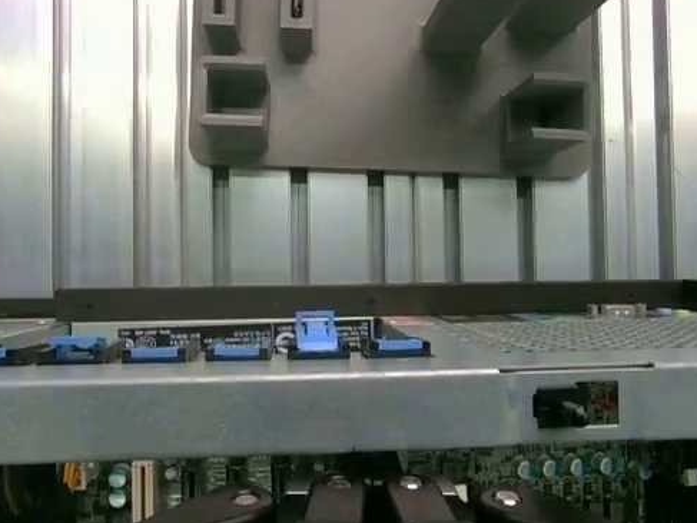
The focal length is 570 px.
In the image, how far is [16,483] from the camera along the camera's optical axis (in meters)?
0.200

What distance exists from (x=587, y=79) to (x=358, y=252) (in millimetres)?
134

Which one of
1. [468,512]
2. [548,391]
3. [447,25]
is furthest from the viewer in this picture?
[447,25]

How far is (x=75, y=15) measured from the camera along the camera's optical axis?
0.907 ft

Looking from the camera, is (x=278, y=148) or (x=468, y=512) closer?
(x=468, y=512)

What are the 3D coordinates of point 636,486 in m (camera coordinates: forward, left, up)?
(0.280, -0.143, -0.112)

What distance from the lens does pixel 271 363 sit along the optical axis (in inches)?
5.28

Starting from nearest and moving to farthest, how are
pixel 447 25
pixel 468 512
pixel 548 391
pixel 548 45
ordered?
pixel 468 512 < pixel 548 391 < pixel 447 25 < pixel 548 45

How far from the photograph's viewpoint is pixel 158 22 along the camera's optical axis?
28.1 cm

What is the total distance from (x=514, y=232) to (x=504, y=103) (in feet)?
0.220

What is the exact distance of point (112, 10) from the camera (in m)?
0.279

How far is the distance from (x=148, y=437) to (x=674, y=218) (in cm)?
29.9

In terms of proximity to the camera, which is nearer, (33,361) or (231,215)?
(33,361)

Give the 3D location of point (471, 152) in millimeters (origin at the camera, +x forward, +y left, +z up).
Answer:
(295, -64, 57)

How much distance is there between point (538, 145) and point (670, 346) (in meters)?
0.134

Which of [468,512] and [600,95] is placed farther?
[600,95]

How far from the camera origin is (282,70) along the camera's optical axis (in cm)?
28.3

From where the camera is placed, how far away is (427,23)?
0.939 ft

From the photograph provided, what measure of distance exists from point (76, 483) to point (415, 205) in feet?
0.664

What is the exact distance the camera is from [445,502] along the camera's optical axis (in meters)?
0.108

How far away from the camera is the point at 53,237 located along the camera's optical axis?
273mm

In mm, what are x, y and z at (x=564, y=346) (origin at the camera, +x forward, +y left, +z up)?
(163, -62, -24)

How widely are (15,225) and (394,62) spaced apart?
20.6cm
